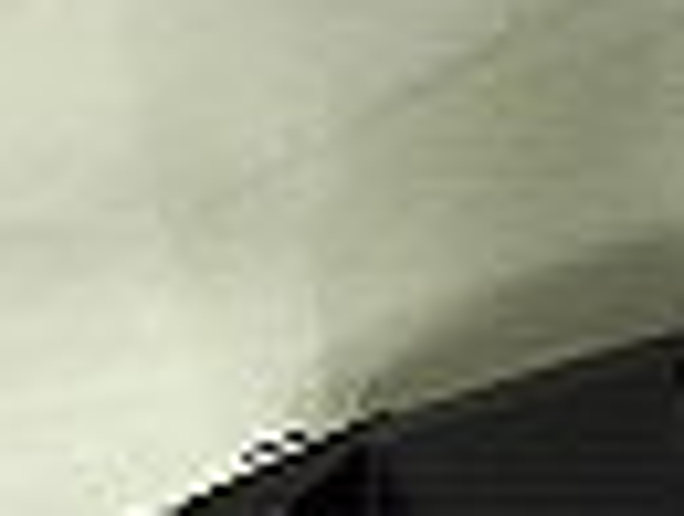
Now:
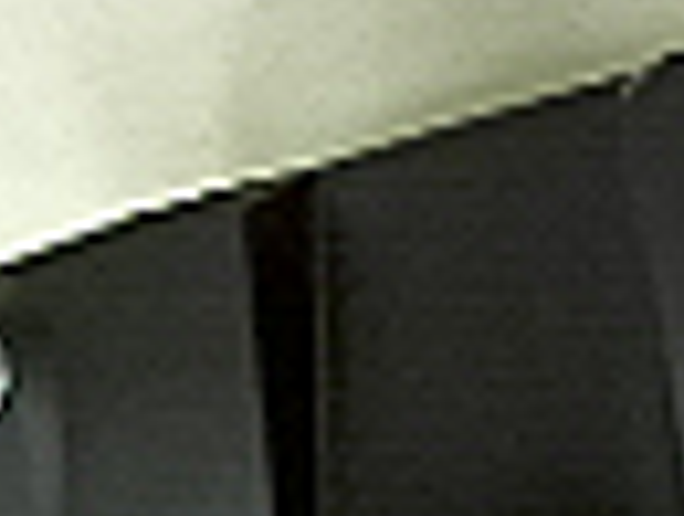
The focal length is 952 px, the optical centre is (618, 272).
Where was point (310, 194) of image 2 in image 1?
[363, 464]
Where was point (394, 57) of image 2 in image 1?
[474, 237]
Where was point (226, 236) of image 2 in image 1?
out of view
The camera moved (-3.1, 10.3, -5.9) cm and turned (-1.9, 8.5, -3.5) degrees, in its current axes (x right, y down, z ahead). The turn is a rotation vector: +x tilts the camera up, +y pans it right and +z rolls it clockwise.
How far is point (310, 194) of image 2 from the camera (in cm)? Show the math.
Match in image 1: (363, 464)
Lens distortion: small
Without the rotation = (363, 464) rotated by (1.9, -8.5, 3.5) degrees = (195, 420)
Disparity in y = 420 - 194 = 226 px
Pixels from centre = 420 - 272 = 148 px
Depth = (focal length * move down - pixels from centre * move ahead) / disparity = (952 * 10.3 - 148 * (-5.9)) / 226 = (9805.6 - (-873.2)) / 226 = 10678.8 / 226 = 47.3 cm
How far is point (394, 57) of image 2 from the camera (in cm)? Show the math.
Match in image 1: (474, 237)
Lens distortion: small
Without the rotation = (474, 237) rotated by (1.9, -8.5, 3.5) degrees = (328, 190)
Disparity in y = 190 - 57 = 133 px
Pixels from centre = 190 - 272 = -82 px
Depth = (focal length * move down - pixels from centre * move ahead) / disparity = (952 * 10.3 - (-82) * (-5.9)) / 133 = (9805.6 - 483.8) / 133 = 9321.8 / 133 = 70.1 cm
